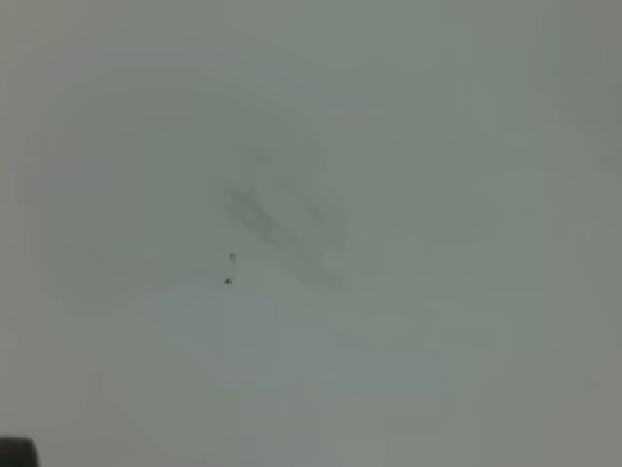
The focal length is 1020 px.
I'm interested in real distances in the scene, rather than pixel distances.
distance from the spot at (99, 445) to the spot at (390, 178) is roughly 16.0 centimetres
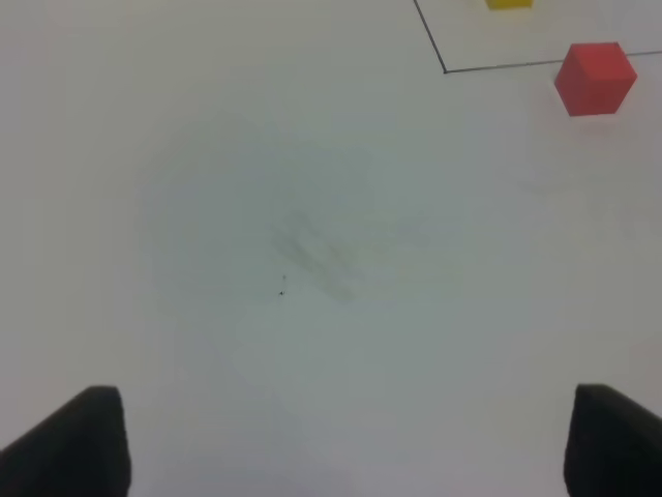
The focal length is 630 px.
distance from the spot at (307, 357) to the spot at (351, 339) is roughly 2.9 centimetres
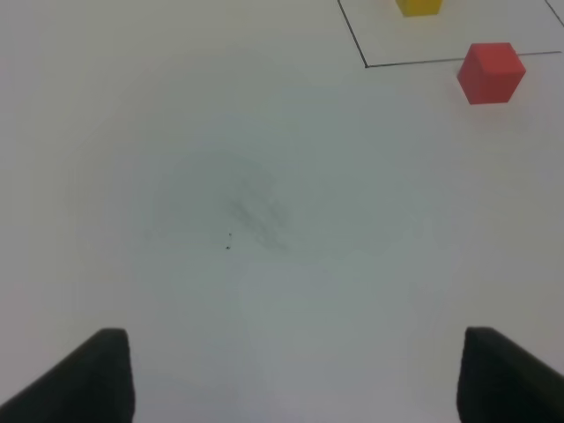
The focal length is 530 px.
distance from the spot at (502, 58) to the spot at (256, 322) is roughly 32.9 centimetres
